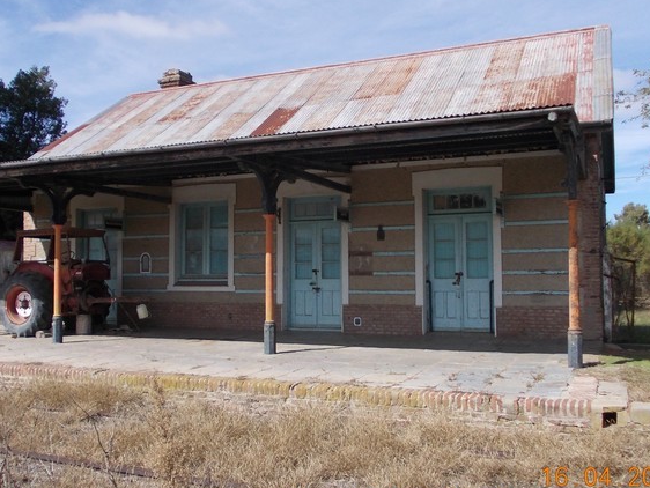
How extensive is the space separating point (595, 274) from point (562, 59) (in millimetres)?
3512

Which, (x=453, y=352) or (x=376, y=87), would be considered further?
(x=376, y=87)

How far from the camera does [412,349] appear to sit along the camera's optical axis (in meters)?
8.85

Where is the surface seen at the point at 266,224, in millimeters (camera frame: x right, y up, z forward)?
(-814, 267, 8782)

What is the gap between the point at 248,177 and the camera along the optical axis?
11.7 metres

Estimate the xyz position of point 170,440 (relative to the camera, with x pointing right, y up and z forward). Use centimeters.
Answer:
(-85, -107, 344)

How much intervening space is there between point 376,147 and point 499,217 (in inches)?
94.4

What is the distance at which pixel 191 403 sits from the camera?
6470 millimetres

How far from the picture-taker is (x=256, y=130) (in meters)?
9.34

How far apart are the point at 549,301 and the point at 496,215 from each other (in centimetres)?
151

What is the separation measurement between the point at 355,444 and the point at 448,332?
18.5ft

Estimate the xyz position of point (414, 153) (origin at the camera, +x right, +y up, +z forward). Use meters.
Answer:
(1.33, 1.35, 9.38)

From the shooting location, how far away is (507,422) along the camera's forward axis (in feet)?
17.9

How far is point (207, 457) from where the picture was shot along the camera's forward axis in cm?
478

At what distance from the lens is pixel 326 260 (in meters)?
11.2

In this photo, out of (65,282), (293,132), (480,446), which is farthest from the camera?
(65,282)

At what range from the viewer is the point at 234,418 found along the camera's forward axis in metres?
5.77

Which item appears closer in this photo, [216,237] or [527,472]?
[527,472]

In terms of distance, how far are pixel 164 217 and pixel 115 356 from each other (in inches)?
169

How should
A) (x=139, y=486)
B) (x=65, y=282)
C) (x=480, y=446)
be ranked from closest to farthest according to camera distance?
(x=139, y=486) < (x=480, y=446) < (x=65, y=282)

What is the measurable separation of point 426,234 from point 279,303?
2.95m

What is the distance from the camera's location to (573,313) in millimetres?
7217
